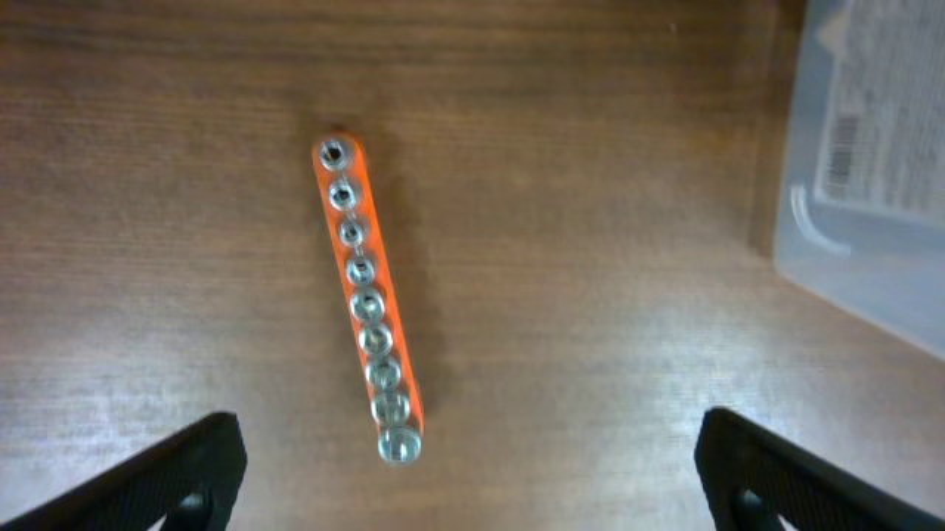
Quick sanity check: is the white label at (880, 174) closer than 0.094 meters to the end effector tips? No.
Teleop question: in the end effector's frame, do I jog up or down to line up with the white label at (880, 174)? Up.
